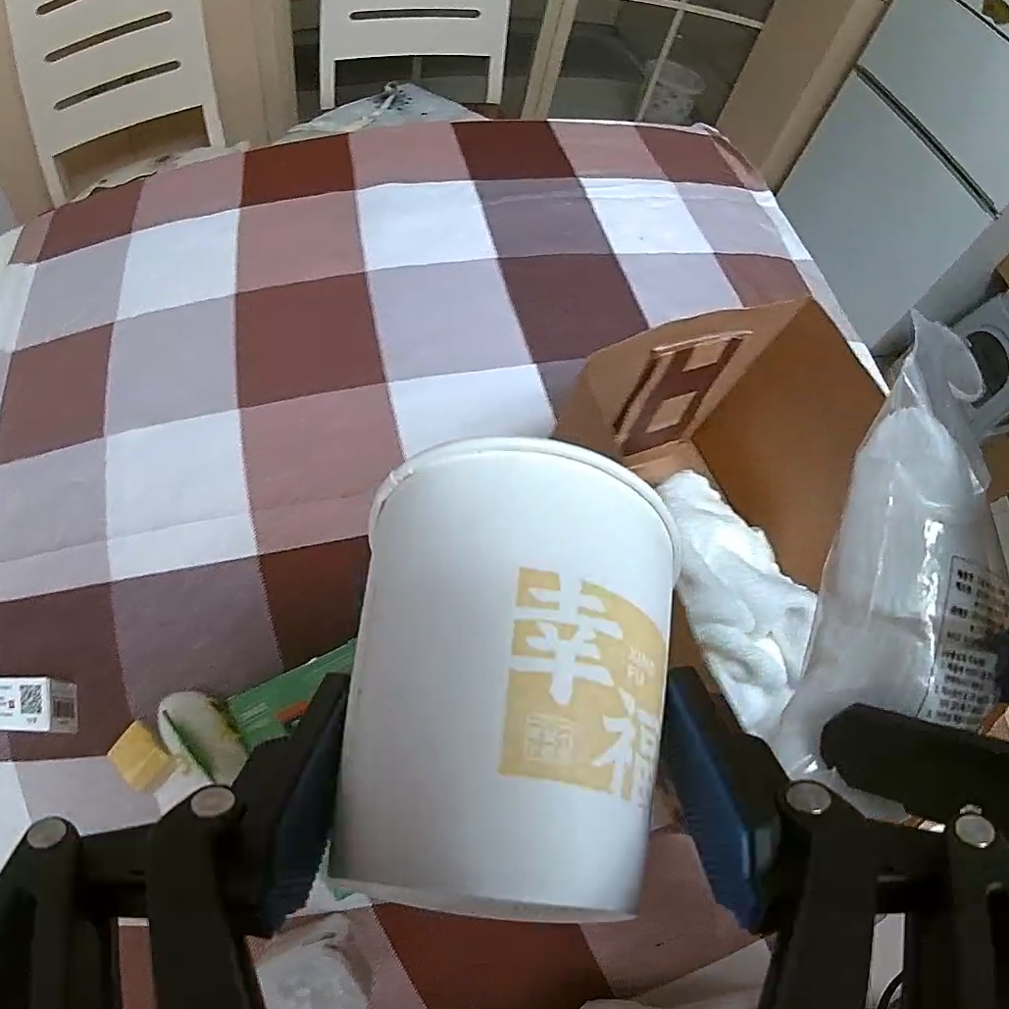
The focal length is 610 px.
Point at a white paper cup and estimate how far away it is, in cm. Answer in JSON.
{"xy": [520, 654], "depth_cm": 8.8}
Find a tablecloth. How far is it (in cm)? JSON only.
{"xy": [294, 360], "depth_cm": 40.3}
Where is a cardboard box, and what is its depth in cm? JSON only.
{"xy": [784, 419], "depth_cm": 34.7}
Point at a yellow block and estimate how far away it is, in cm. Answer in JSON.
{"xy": [142, 752], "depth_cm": 27.6}
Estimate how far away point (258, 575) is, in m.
0.348
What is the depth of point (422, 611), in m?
0.094
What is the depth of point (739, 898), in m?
0.068
